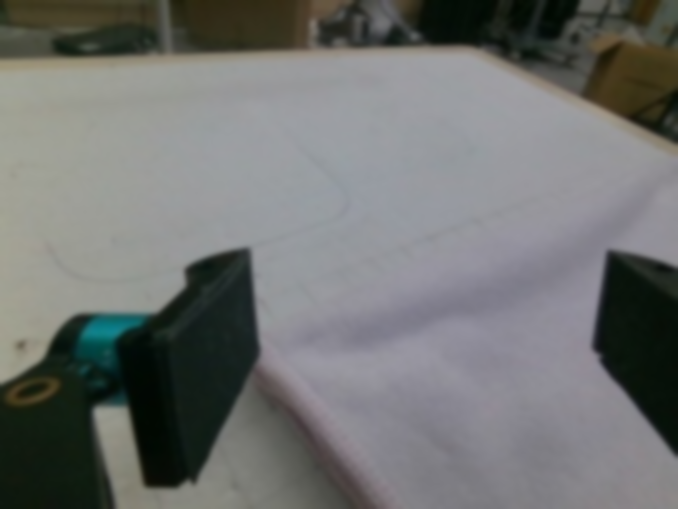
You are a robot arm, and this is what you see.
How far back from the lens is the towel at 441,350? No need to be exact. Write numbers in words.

One hundred eighty-six millimetres

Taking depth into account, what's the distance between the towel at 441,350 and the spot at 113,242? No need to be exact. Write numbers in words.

One hundred forty-nine millimetres

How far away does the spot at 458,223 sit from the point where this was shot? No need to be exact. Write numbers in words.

Two hundred fifty-eight millimetres

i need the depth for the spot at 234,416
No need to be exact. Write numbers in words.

One hundred fifty-four millimetres

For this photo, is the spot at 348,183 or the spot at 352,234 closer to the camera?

The spot at 352,234

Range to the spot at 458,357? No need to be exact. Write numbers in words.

One hundred eighty-five millimetres

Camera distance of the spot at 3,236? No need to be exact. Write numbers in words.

Two hundred five millimetres

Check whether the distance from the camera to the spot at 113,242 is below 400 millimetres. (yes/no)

Yes

